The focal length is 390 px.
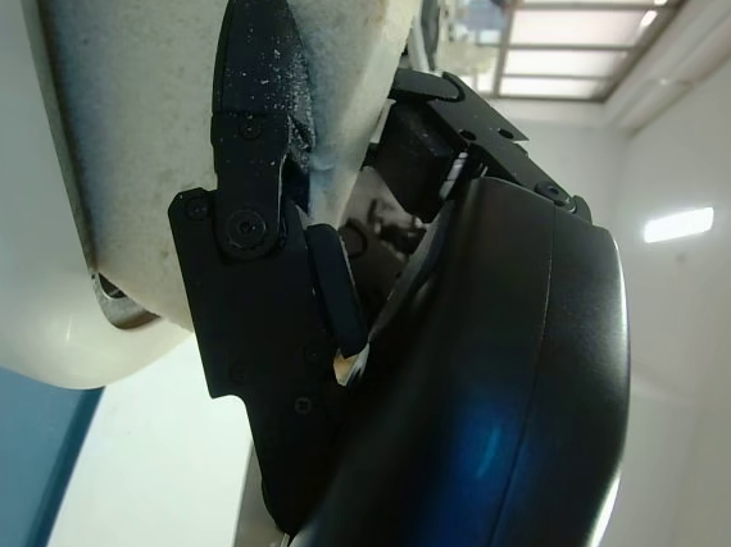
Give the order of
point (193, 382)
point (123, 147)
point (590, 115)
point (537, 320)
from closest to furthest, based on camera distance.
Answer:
point (537, 320) < point (123, 147) < point (193, 382) < point (590, 115)

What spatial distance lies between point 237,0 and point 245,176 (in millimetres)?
40

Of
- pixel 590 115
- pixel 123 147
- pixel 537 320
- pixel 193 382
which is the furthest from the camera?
pixel 590 115

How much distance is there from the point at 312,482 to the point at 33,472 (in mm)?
305

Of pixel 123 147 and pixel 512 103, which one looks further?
pixel 512 103

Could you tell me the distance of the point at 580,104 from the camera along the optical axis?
4.107 metres

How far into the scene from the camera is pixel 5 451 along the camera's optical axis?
237mm

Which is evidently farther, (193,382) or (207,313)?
(193,382)

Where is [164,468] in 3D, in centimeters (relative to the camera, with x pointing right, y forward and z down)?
(-21.1, 40.0, 20.4)

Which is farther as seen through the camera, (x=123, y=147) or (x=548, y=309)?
(x=123, y=147)

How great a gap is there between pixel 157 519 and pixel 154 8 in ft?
1.580

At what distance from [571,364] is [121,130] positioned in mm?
120

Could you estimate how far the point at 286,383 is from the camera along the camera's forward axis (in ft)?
0.241

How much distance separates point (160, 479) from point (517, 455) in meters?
0.454

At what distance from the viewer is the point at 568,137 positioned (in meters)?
4.079

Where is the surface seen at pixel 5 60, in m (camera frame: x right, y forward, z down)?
(-0.080, 0.080, -0.047)

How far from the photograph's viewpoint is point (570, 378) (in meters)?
0.063

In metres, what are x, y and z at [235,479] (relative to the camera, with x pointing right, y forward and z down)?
(-0.195, 0.577, 0.310)

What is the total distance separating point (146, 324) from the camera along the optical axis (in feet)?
0.419

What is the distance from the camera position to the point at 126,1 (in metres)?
0.095

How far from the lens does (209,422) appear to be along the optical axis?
0.468m

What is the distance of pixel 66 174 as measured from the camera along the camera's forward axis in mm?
98

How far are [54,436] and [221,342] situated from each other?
0.966ft
